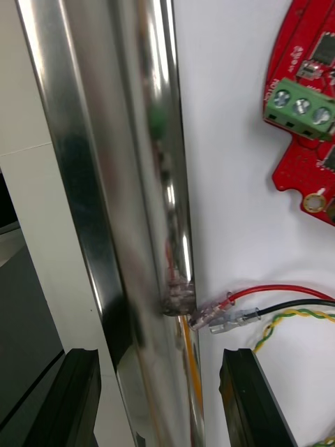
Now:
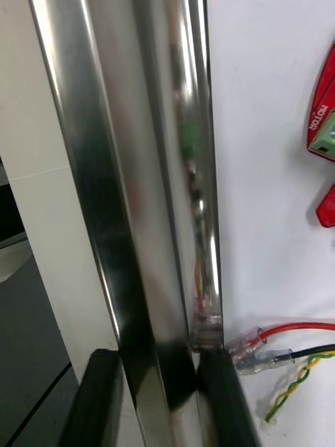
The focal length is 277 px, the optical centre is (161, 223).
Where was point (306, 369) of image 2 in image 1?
[271, 327]
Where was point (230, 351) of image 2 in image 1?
[201, 313]
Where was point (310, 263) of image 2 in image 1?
[270, 227]
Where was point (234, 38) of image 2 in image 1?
[196, 17]
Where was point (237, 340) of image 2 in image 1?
[208, 303]
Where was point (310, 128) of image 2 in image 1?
[264, 99]
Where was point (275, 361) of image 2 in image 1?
[243, 319]
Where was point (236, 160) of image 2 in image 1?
[201, 131]
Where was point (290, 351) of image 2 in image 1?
[257, 309]
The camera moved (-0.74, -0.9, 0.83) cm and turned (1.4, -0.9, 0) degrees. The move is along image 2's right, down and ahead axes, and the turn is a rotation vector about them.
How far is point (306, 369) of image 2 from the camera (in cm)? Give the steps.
In image 1: (271, 327)
Lens distortion: small
With the camera's turn undone = (271, 327) rotated by (-1.4, 0.9, 0) degrees = (277, 335)
Shift in y = 335 - 369 = -34 px
Pixels from centre = 335 - 223 = 112 px
Depth = (focal length · move down - pixels from centre · move ahead) / shift = (277 · (-0.9) - 112 · 0.83) / (-34) = (-249.3 - 92.96) / (-34) = -342.26 / (-34) = 10.1 cm
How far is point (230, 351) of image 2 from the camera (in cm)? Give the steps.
In image 1: (201, 313)
Lens distortion: small
With the camera's turn undone = (201, 313) rotated by (-1.4, 0.9, 0) degrees = (206, 321)
Shift in y = 321 - 351 = -30 px
Pixels from centre = 321 - 223 = 98 px
Depth = (focal length · move down - pixels from centre · move ahead) / shift = (277 · (-0.9) - 98 · 0.83) / (-30) = (-249.3 - 81.34) / (-30) = -330.64 / (-30) = 11.0 cm
